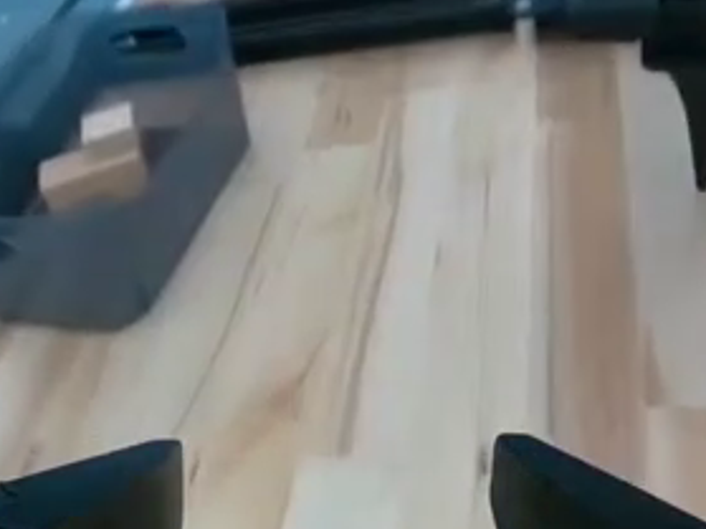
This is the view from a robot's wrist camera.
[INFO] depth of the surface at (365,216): 0.443m
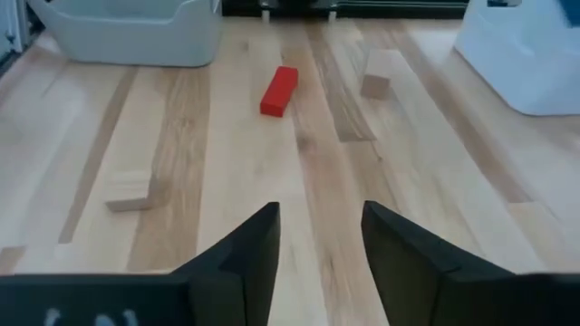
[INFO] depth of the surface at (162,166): 0.262m
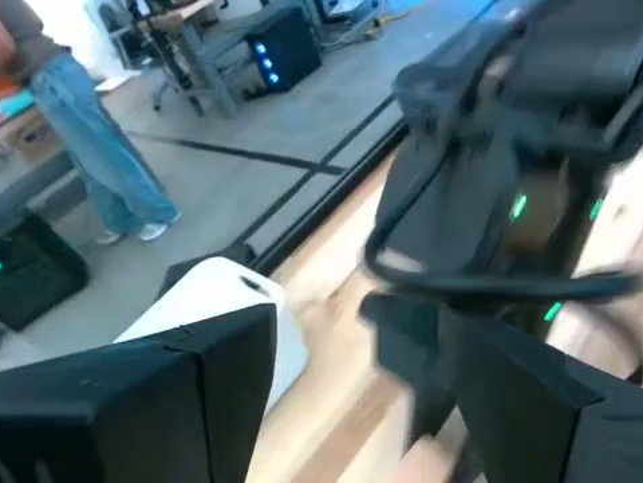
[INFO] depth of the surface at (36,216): 2.432m
